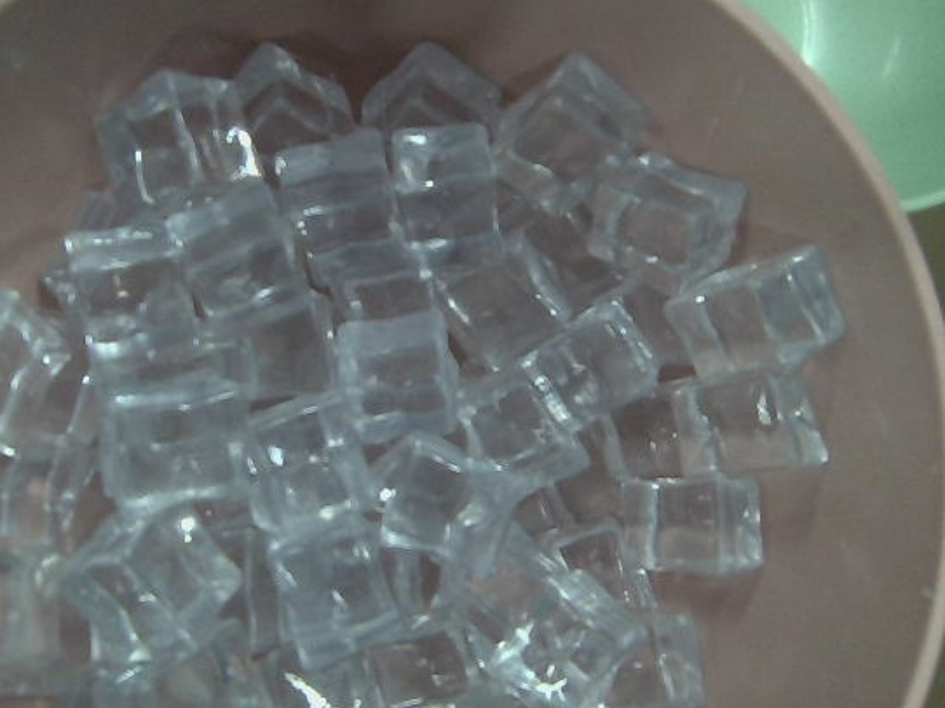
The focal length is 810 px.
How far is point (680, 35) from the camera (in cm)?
14.7
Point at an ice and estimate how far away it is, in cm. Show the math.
Location: (764, 314)
Edges: (741, 267), (769, 366)
Span in the image = √((769 − 741)² + (366 − 267)²) = 103 px
Actual span ≈ 2.1 cm
Distance from the camera = focal length × actual span ÷ span in the image = 810 × 2.1 ÷ 103 = 16.5 cm
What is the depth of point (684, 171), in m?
0.170
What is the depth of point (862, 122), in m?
0.231
